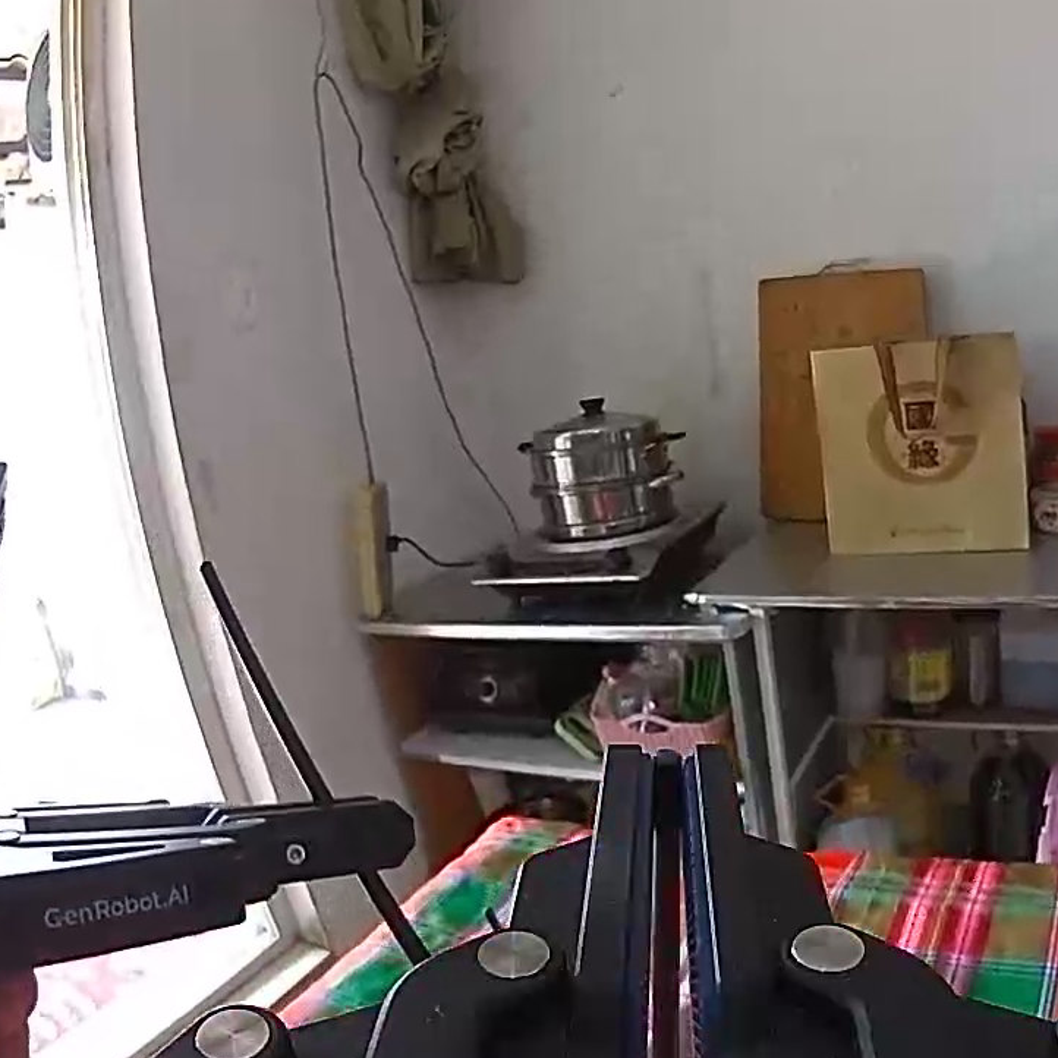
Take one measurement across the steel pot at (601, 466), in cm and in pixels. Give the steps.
Physical size ≈ 24.0 cm
Edges: (531, 486), (668, 453)
Size in the image = √((668 - 531)² + (486 - 453)²) = 141 px
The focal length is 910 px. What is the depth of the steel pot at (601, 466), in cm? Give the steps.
Distance = focal length × physical size / size in the image = 910 × 24.0 / 141 = 154.9 cm
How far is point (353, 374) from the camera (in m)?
1.557
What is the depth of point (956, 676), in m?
1.519
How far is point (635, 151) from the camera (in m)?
1.637
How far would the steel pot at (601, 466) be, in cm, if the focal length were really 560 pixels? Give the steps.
Distance = focal length × physical size / size in the image = 560 × 24.0 / 141 = 95.3 cm
